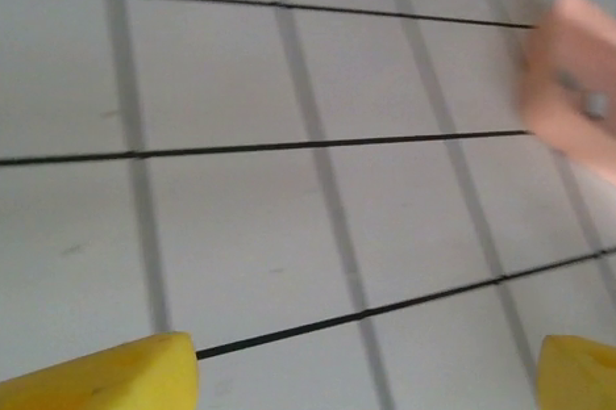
gripper lateral delta to the pink tray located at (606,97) = 0.214 metres right
fingertip approach distance the pink tray = 0.371 metres
